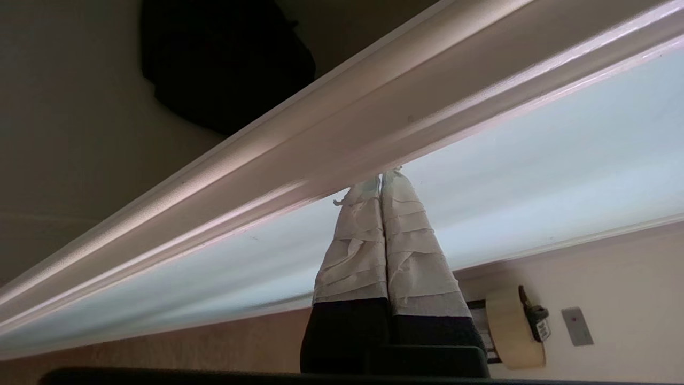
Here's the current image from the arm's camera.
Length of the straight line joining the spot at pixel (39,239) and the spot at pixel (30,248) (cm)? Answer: 1.1 cm
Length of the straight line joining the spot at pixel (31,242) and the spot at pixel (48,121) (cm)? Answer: 13.2 cm
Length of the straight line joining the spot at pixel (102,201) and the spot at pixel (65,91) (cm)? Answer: 12.9 cm
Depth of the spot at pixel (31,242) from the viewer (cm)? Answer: 31.9 cm
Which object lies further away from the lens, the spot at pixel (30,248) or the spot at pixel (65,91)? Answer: The spot at pixel (65,91)
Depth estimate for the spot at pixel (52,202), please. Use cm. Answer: 34.3 cm
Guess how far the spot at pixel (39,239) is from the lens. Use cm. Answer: 32.5 cm
